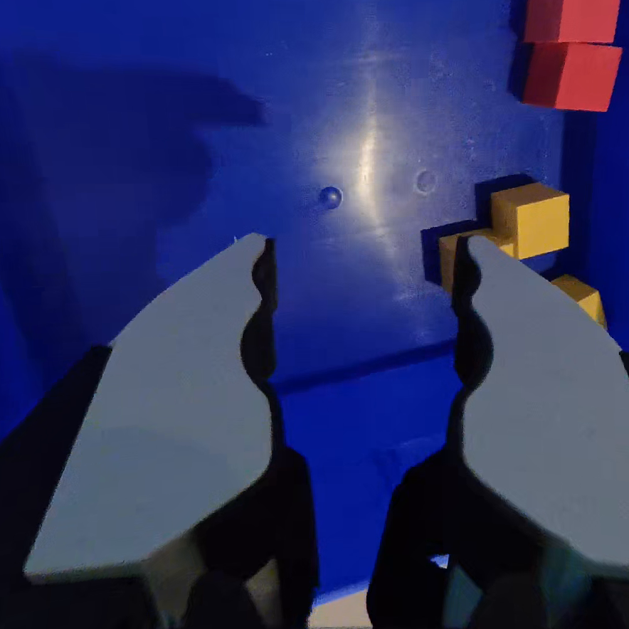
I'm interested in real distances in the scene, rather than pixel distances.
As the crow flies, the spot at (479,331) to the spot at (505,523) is 3.7 cm.
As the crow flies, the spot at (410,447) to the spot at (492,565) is 16.8 cm.
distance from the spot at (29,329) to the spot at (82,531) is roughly 19.3 cm
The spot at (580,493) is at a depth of 6.9 cm.
